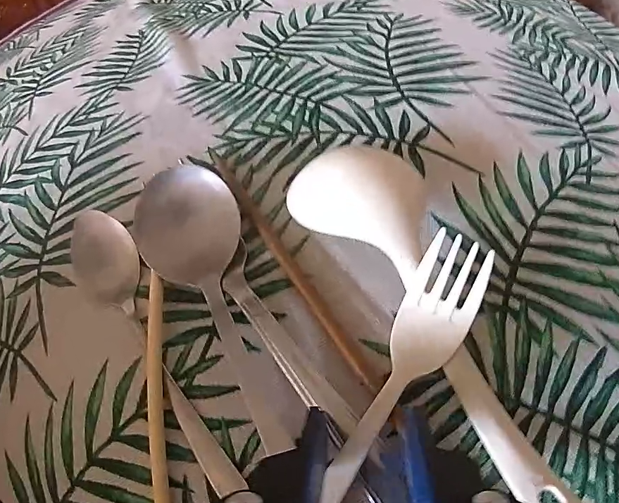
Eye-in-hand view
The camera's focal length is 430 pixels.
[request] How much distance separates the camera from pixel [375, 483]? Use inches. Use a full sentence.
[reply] The distance from the camera to pixel [375, 483] is 4.5 inches.
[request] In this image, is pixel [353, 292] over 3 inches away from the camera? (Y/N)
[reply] Y.
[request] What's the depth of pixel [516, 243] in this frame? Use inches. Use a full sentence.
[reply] The camera sees pixel [516, 243] at a depth of 6.3 inches.
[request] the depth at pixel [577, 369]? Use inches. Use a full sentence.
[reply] Pixel [577, 369] is at a depth of 5.0 inches.
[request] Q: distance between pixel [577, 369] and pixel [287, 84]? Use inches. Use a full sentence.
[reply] The actual distance between pixel [577, 369] and pixel [287, 84] is close to 8.0 inches.
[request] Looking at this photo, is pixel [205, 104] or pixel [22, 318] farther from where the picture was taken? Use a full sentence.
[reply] Of pixel [205, 104] and pixel [22, 318], the camera is farther from pixel [205, 104].
